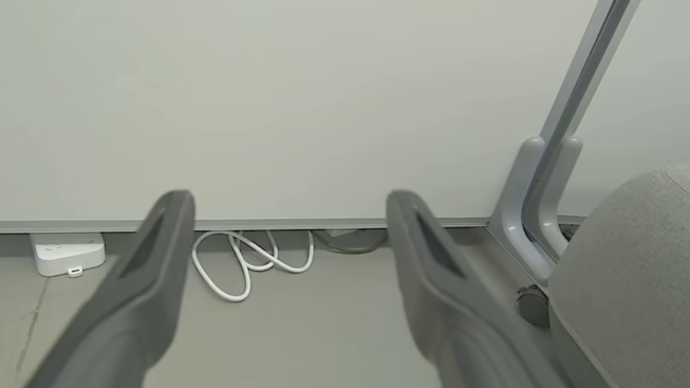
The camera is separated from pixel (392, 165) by 79cm.
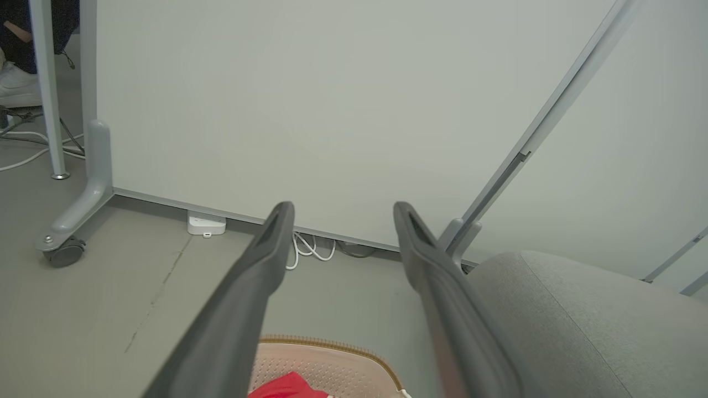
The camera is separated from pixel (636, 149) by 78cm.
